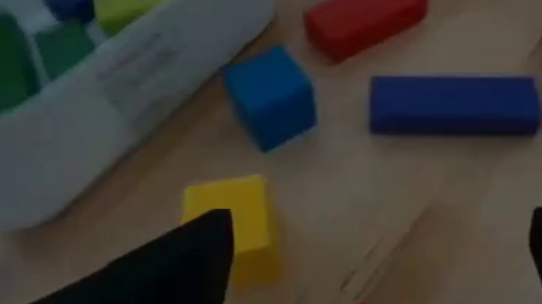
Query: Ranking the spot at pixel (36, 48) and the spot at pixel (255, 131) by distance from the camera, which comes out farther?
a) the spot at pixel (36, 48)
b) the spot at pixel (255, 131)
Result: a
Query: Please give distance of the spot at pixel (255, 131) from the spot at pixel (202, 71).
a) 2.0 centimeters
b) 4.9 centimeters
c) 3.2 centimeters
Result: b
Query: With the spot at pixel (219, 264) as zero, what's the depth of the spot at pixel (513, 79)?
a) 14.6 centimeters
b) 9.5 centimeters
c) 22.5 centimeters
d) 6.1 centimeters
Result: b
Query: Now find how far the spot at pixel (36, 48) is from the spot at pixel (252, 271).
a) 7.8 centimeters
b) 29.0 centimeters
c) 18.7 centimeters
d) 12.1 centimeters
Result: c
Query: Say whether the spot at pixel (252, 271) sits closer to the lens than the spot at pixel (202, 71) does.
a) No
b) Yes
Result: b
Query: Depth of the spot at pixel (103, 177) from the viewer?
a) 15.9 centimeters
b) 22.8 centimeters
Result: b
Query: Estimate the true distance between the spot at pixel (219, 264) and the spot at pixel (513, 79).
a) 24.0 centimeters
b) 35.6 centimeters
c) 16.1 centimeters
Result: c
